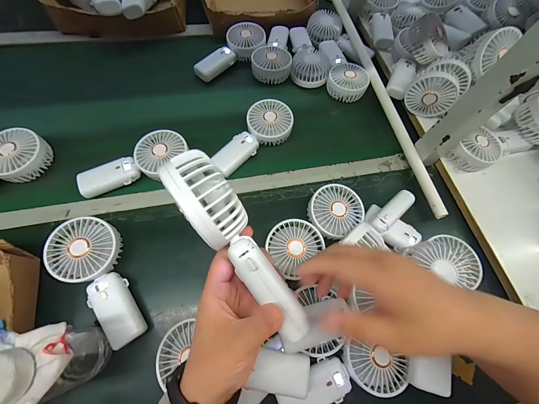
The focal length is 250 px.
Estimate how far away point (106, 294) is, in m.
0.326
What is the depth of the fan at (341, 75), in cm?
57.5
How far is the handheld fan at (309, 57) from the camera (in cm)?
58.0
